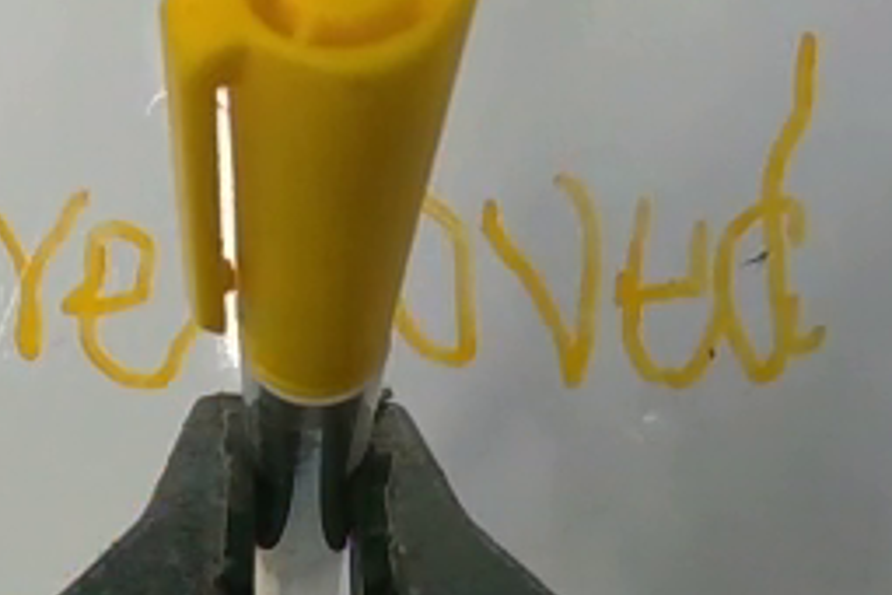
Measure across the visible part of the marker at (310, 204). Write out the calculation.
Physical size ≈ 1.4 cm
Edge pixels: (177, 173), (416, 230)
Size in pixels = √((416 - 177)² + (230 - 173)²) = 246 px
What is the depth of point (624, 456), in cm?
20.1
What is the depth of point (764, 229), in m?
0.187
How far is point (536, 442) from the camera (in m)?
0.205
